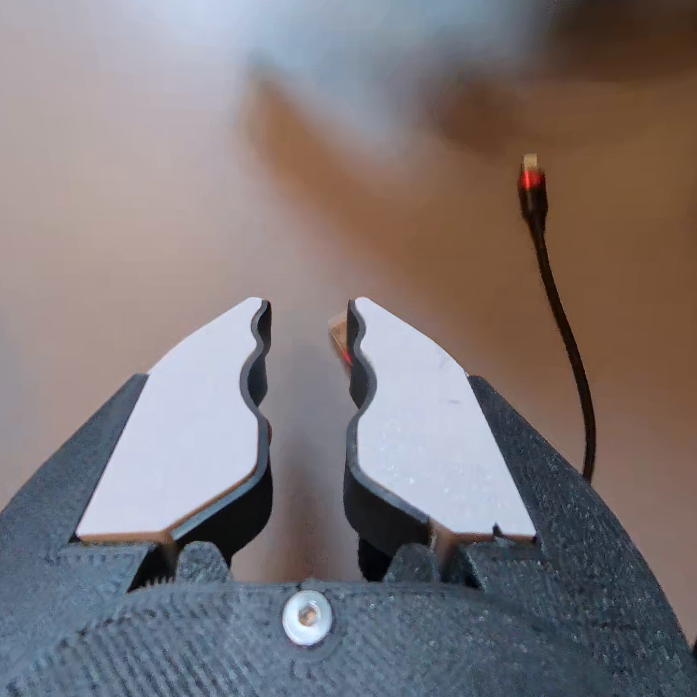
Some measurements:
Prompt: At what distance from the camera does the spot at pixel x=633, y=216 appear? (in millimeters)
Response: 195

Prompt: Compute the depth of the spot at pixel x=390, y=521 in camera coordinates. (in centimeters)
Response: 7.1

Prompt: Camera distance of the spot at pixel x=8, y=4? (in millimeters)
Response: 161

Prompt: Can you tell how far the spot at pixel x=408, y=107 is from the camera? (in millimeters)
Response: 183

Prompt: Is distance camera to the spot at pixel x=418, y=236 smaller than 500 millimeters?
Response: yep

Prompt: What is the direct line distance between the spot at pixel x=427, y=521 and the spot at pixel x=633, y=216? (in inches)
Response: 7.5

